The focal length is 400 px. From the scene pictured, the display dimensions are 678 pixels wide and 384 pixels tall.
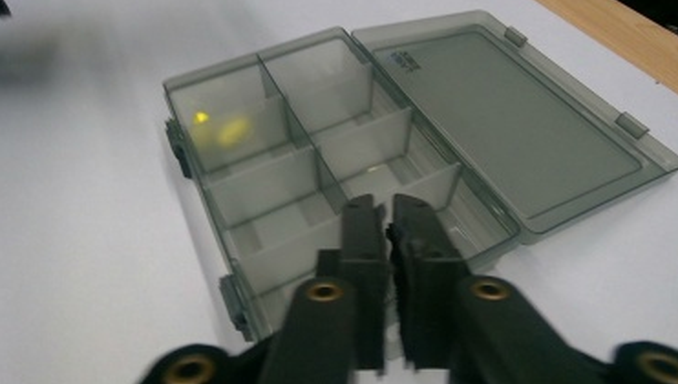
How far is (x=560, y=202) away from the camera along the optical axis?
0.239m

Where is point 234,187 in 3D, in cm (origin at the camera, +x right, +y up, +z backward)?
(-5.6, 0.2, -21.6)

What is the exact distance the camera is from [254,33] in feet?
1.187

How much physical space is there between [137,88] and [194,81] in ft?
0.293

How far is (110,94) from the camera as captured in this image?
322 millimetres

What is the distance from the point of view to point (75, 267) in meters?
0.231

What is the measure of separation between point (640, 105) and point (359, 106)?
0.206 metres

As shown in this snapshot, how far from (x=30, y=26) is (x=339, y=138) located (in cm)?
35.3

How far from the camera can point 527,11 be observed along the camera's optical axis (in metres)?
0.360

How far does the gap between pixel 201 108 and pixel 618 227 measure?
27.8cm

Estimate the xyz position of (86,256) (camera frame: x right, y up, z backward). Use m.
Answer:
(-0.148, -0.038, -0.235)

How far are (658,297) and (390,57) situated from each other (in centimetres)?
23.1

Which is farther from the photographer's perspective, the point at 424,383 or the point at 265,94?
the point at 265,94

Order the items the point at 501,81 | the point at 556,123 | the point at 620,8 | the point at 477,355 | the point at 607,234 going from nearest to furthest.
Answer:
the point at 477,355, the point at 607,234, the point at 556,123, the point at 501,81, the point at 620,8

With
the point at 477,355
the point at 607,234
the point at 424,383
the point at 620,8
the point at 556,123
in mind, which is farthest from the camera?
the point at 620,8

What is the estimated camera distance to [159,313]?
0.698ft

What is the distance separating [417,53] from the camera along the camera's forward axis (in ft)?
1.072

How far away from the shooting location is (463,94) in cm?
29.9

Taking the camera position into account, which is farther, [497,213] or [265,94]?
[265,94]

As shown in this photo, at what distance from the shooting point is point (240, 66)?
0.895 feet

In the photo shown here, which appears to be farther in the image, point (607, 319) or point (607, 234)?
point (607, 234)

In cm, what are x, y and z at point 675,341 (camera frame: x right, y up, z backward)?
(16.6, -7.4, -18.8)

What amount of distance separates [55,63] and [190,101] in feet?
0.551
